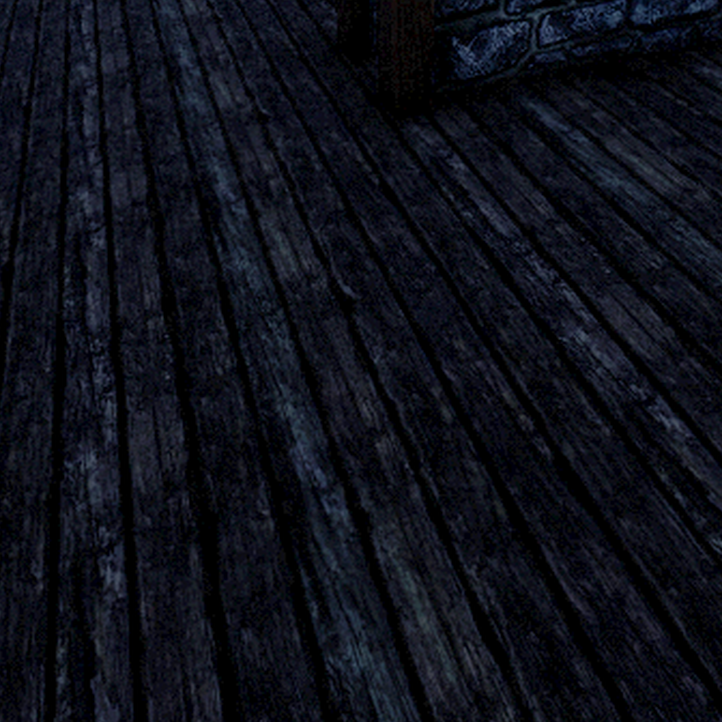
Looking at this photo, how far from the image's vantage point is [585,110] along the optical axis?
4290 millimetres

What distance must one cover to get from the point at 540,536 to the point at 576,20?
12.1 feet

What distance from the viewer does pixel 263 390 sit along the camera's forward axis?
8.99 feet

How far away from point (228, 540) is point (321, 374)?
0.80 metres

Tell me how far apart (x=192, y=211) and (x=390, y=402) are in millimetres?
1768

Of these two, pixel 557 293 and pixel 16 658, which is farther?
pixel 557 293

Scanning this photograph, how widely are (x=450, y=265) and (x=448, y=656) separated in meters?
1.84

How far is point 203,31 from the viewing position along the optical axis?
5.72m

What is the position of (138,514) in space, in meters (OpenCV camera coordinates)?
(-0.77, 0.53, 2.34)

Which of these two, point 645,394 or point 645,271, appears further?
point 645,271

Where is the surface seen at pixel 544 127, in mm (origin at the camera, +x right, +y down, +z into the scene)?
(1088, -1383, 4165)

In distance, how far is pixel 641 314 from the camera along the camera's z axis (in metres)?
2.94

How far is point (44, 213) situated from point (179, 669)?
9.20ft

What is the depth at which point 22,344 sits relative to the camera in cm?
302

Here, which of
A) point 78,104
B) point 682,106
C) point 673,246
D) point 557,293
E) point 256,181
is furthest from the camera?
point 78,104

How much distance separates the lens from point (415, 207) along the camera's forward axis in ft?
11.9

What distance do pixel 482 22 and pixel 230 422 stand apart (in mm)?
3163

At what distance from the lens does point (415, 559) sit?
7.12 feet

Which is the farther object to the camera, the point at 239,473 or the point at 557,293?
the point at 557,293

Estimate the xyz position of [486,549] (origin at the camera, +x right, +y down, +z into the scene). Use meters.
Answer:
(0.40, 0.60, 2.19)

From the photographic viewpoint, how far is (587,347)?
282cm

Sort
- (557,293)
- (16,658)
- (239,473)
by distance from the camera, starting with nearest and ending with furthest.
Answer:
(16,658), (239,473), (557,293)

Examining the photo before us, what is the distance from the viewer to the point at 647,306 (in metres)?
2.98
